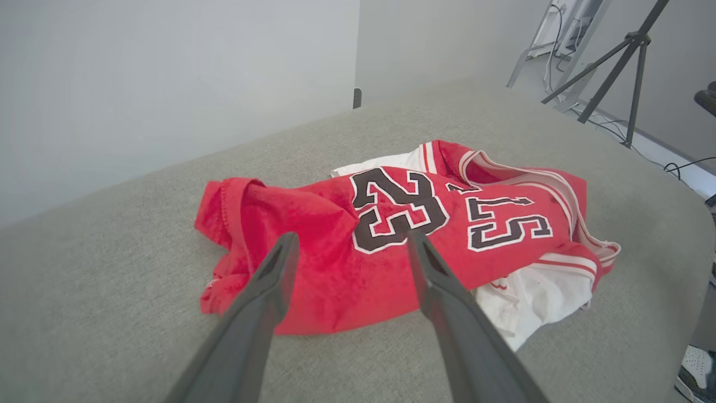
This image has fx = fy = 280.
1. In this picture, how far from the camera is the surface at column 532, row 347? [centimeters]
20.5
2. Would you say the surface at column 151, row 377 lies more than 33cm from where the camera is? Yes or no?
No.
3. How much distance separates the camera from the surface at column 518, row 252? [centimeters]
19.1
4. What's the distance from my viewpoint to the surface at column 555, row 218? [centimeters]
21.5
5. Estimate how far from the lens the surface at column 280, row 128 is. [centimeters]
60.8
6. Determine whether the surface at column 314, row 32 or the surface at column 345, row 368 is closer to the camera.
surface at column 345, row 368
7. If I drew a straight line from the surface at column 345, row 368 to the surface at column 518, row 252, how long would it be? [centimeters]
14.3
